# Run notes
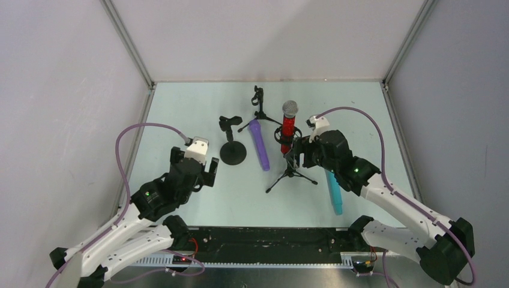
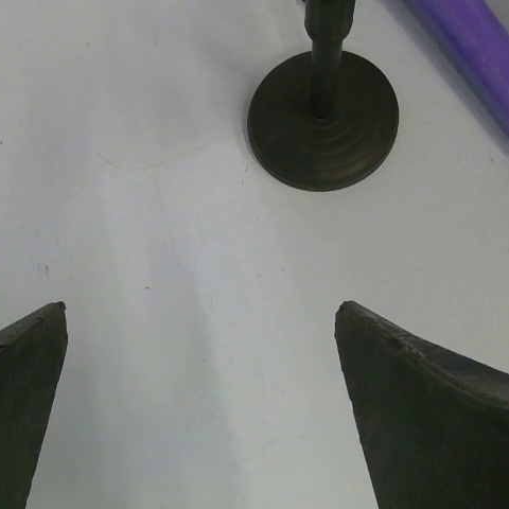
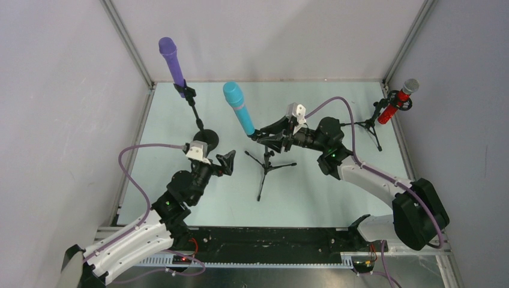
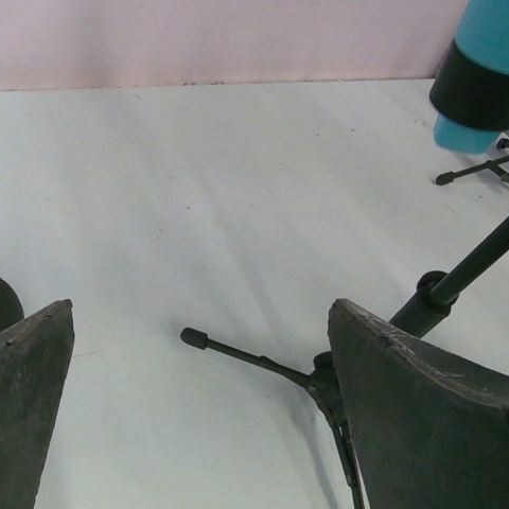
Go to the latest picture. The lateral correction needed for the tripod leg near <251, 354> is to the right.
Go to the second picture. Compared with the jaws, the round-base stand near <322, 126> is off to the right.
